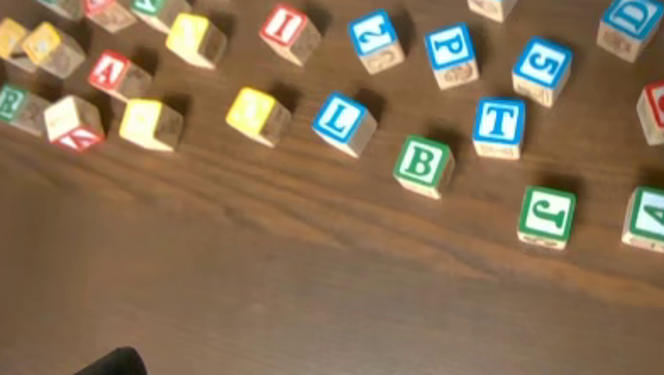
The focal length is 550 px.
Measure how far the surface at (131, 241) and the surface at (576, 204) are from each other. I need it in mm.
334
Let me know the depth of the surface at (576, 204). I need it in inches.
13.4
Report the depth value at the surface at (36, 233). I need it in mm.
487
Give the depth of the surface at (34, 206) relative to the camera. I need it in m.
0.496
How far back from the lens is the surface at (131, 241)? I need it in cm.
45.3
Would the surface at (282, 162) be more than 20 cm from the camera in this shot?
Yes.
